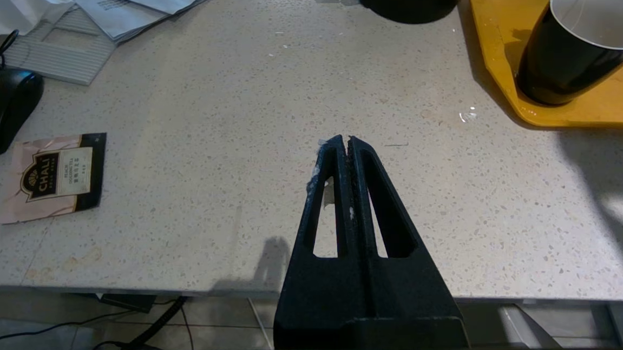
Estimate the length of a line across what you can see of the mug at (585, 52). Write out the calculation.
Physical size ≈ 8.9 cm
Opposite edges: (547, 6), (607, 77)
Size in the image = √((607 - 547)² + (77 - 6)²) = 93 px
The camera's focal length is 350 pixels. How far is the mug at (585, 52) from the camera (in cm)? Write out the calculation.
Distance = focal length × physical size / size in the image = 350 × 8.9 / 93 = 33.5 cm
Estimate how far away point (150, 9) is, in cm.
45.7
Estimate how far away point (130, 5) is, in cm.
46.2
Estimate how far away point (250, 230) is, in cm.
32.6
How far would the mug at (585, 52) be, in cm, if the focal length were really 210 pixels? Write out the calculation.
Distance = focal length × physical size / size in the image = 210 × 8.9 / 93 = 20.1 cm
